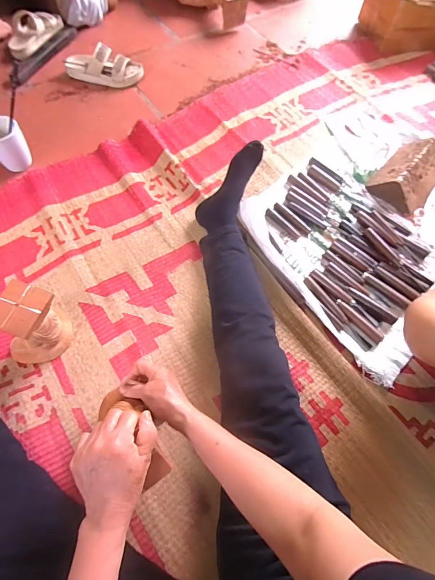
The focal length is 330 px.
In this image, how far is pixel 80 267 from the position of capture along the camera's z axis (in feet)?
2.336

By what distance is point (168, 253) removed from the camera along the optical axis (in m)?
0.744

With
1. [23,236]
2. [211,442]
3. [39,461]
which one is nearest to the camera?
[211,442]

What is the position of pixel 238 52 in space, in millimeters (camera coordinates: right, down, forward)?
(65, -760, 1082)

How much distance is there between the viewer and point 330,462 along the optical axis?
0.567m

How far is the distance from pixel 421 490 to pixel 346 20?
140.4 centimetres

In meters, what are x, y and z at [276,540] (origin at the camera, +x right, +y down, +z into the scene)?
(0.060, 0.259, 0.337)

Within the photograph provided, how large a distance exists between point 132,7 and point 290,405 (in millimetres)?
1378

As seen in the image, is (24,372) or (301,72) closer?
(24,372)

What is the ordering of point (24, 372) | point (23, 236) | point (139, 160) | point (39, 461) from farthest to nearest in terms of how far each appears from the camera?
point (139, 160) → point (23, 236) → point (24, 372) → point (39, 461)

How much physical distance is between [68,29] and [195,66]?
0.414 m

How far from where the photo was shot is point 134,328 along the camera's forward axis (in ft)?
2.166

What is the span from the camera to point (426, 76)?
3.463 feet

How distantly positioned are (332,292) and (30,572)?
0.671 metres

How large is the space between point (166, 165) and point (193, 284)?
33.3cm

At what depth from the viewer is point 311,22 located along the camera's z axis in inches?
46.03

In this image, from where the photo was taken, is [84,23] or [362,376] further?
[84,23]

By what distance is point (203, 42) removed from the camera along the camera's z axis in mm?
1102

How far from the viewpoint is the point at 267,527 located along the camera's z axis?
13.77 inches

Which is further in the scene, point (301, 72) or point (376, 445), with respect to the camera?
point (301, 72)

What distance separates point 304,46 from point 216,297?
982 millimetres

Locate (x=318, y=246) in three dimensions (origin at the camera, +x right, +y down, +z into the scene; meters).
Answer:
(0.230, -0.099, 0.763)

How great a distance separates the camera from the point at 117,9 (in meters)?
1.143
